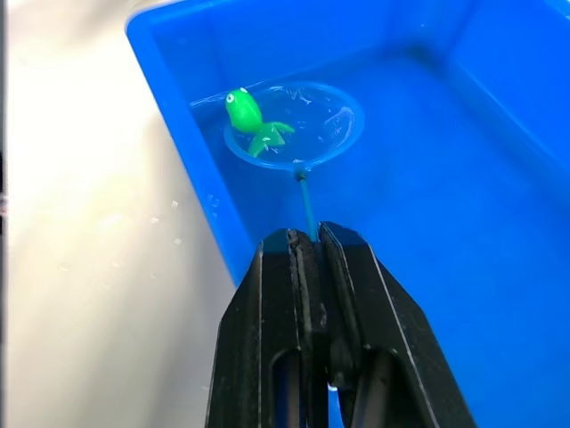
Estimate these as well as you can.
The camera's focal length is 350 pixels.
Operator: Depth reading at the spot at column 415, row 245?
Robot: 190 mm
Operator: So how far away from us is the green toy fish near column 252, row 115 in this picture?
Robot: 179 mm
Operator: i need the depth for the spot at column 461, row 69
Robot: 234 mm
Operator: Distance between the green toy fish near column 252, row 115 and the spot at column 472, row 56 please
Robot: 155 mm
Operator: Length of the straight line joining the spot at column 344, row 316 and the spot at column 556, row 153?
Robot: 209 mm
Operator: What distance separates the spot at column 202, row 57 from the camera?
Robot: 198 mm
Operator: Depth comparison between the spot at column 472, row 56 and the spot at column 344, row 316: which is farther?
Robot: the spot at column 472, row 56
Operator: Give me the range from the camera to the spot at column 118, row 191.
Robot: 230 mm
